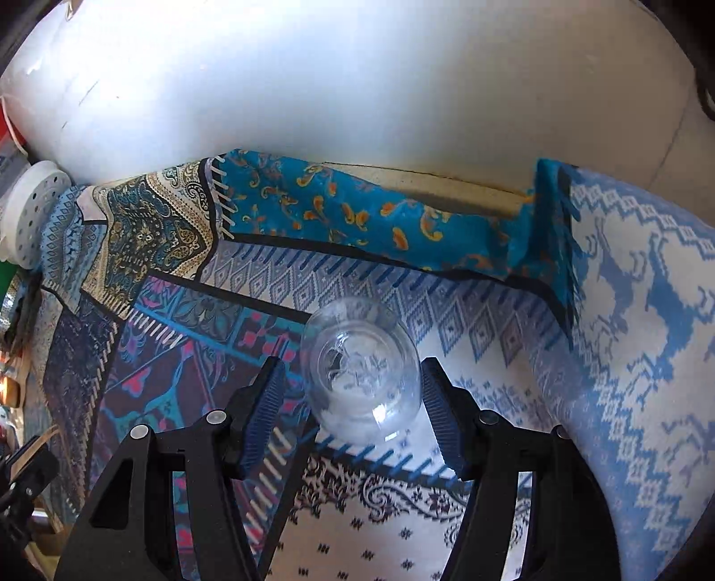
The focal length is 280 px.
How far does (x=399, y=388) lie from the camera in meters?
0.104

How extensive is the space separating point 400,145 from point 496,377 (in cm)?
12.5

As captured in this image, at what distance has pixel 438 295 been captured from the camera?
14.2 centimetres

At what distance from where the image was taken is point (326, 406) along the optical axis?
106 millimetres

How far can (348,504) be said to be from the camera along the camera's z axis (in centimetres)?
11.1

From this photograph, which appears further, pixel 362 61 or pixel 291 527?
pixel 291 527

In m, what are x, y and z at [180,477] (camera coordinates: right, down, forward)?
(-0.110, 0.119, 0.125)

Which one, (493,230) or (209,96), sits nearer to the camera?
(493,230)

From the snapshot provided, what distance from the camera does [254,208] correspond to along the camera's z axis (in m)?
0.175

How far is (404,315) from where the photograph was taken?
0.145 meters

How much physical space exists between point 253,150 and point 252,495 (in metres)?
0.206

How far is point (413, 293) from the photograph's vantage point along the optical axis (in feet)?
0.484

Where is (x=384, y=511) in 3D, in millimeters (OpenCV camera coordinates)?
(18, 108, 106)

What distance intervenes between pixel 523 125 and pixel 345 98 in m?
0.079

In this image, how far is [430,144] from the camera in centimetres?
11.0

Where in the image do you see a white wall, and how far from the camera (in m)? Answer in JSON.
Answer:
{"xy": [358, 90], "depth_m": 0.096}

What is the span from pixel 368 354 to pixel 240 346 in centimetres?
9.0

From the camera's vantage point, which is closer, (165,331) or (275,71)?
(275,71)
